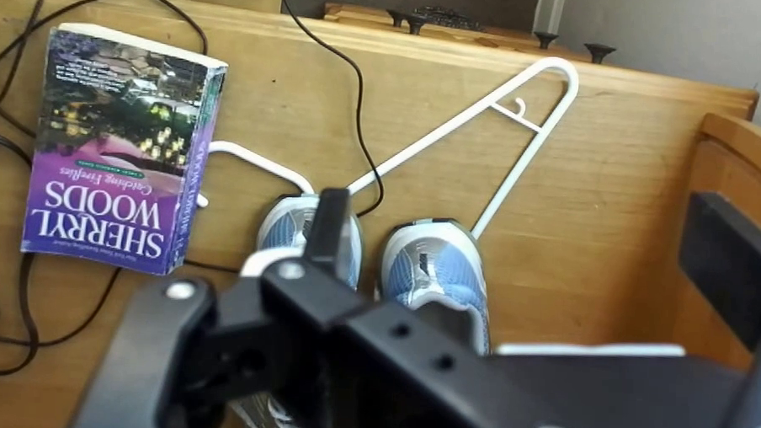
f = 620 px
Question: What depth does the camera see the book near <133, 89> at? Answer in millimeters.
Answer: Approximately 435 mm.

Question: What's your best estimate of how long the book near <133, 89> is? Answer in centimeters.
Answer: Approximately 17.3 cm.

